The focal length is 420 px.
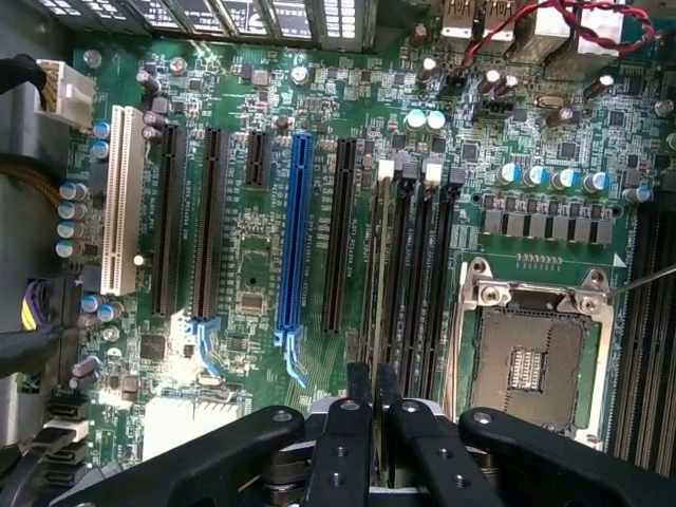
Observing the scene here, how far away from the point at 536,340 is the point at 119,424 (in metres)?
0.207

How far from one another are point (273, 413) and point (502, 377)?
0.135 m

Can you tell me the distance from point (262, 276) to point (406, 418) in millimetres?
113

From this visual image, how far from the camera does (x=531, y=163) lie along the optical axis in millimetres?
194

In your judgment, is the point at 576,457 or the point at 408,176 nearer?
the point at 576,457

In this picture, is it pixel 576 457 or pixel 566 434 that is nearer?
pixel 576 457

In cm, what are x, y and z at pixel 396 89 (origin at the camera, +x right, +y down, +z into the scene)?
(2.8, -7.9, 19.3)

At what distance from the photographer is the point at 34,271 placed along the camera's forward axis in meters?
0.191

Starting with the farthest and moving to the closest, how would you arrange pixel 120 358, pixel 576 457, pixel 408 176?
pixel 120 358 > pixel 408 176 > pixel 576 457

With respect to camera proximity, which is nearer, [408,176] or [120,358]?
[408,176]

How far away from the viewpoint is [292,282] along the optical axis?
0.190 metres

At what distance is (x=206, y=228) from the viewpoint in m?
0.190

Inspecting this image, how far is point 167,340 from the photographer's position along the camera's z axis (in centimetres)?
20.2

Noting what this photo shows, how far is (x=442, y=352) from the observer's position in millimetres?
198

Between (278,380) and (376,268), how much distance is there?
7.2cm

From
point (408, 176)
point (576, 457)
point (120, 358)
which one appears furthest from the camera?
point (120, 358)

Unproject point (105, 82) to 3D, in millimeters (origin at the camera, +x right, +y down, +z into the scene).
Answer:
(-110, -83, 195)

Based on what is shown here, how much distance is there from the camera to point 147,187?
0.197 meters

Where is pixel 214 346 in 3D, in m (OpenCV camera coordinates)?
(-0.059, 0.043, 0.201)

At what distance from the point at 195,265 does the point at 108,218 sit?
0.043 meters

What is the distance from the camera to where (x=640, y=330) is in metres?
0.192

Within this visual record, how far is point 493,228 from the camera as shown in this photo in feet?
0.626
